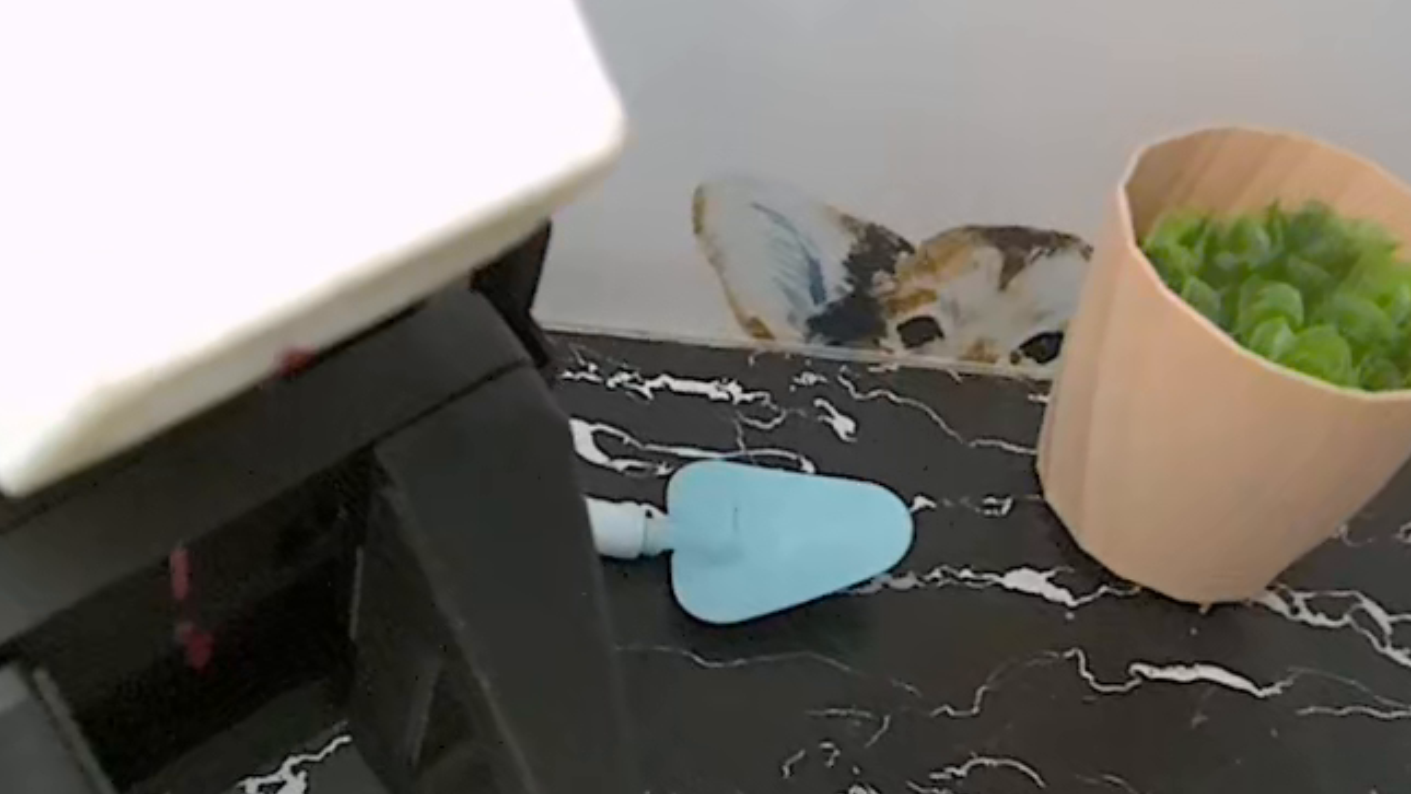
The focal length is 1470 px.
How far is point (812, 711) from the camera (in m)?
0.512
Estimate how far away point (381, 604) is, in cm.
16.0
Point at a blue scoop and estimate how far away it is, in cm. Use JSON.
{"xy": [764, 545], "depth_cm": 53.4}
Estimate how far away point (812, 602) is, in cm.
54.0
